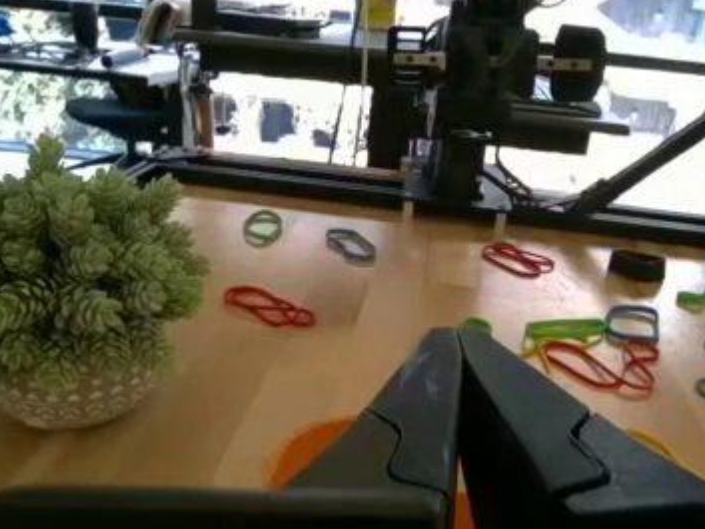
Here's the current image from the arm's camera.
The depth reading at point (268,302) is 51.9 centimetres.
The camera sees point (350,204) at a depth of 76.6 centimetres.
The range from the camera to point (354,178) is 81.3 centimetres.
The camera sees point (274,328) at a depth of 48.4 centimetres.
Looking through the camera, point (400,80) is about 57.9 centimetres away.
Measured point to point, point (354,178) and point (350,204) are 6.0 centimetres apart.
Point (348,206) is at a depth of 75.8 centimetres.
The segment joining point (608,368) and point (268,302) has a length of 26.1 centimetres.
